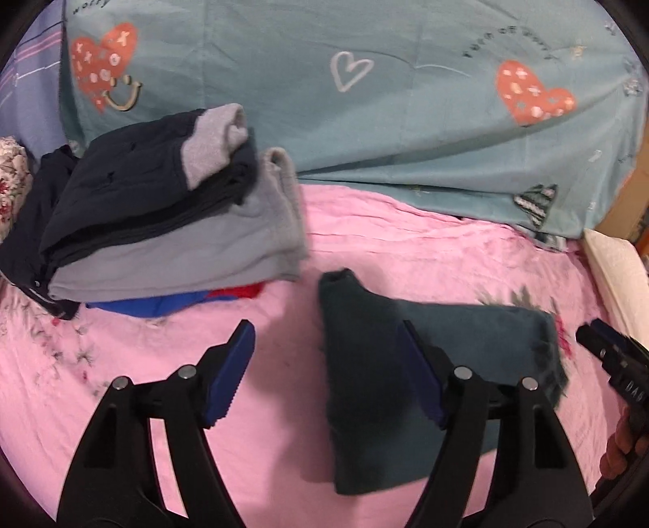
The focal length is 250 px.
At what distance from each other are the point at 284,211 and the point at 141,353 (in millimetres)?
181

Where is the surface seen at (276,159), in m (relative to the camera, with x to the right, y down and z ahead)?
(-0.041, -0.084, 0.200)

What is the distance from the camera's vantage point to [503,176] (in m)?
0.292

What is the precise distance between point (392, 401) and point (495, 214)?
34.6 cm

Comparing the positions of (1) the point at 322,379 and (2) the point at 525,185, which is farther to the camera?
(2) the point at 525,185

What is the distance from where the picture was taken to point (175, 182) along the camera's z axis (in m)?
0.151

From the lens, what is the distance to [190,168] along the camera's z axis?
15.3cm

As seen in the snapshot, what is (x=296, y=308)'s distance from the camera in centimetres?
22.5

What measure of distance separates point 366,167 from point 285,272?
7.12 inches

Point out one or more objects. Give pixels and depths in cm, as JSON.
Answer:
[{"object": "pink bed sheet", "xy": [406, 244], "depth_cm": 29.2}]

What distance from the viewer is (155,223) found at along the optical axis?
0.534 feet

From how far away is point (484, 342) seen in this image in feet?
0.633

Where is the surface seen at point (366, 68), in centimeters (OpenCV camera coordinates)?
(4.6, -20.8, 21.3)

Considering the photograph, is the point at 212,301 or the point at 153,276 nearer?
the point at 153,276

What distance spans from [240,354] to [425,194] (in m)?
0.322

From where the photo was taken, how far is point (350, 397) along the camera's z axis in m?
0.160

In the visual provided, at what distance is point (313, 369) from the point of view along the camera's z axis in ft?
0.635

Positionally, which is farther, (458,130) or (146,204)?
(458,130)
